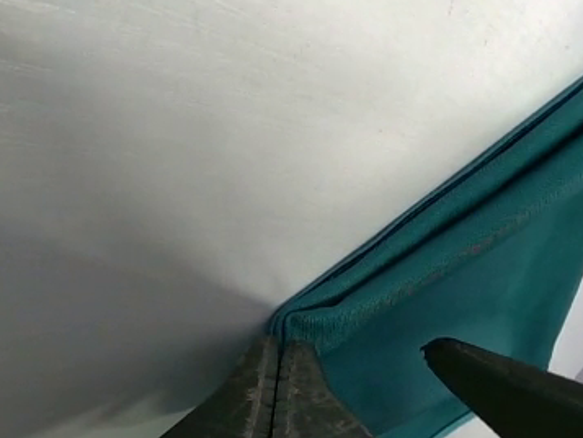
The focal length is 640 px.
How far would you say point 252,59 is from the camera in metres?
0.102

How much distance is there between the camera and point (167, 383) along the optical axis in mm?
139

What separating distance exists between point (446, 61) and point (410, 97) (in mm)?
11

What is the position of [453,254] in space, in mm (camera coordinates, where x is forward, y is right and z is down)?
(176, 45, 10)

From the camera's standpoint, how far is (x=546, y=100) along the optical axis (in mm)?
191

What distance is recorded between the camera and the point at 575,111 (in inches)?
7.76

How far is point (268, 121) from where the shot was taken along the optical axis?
11.3 cm

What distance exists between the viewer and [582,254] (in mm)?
268

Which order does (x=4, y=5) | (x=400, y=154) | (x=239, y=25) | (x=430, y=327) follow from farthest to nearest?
(x=430, y=327)
(x=400, y=154)
(x=239, y=25)
(x=4, y=5)

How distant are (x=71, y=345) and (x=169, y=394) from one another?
0.038 metres

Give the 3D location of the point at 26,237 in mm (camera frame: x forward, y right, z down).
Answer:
(92, -38, 3)

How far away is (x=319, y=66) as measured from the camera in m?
0.113

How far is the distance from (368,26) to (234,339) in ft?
0.246

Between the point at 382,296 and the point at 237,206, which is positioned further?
the point at 382,296

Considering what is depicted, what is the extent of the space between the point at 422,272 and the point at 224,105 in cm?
8.8

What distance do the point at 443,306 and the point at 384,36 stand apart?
11.0 cm

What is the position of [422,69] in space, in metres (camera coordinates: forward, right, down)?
(0.136, 0.027, -0.031)

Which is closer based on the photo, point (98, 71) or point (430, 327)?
point (98, 71)

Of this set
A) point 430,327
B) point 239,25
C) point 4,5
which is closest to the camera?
point 4,5

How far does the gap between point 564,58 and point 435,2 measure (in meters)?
0.075

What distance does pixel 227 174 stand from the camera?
0.113 m

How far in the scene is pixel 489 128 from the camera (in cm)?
17.6

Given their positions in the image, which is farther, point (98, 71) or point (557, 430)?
point (557, 430)
